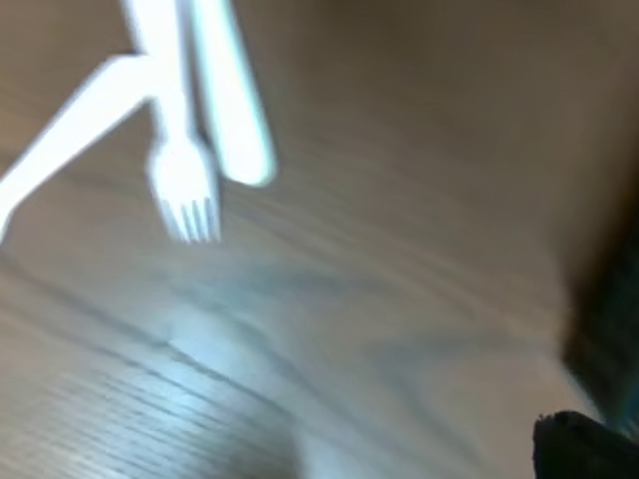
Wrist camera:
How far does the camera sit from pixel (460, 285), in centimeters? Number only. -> 32.0
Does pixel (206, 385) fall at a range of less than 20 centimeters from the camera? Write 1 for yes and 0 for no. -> 0
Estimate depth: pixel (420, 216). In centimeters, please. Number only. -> 31.6
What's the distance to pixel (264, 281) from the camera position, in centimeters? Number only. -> 31.8
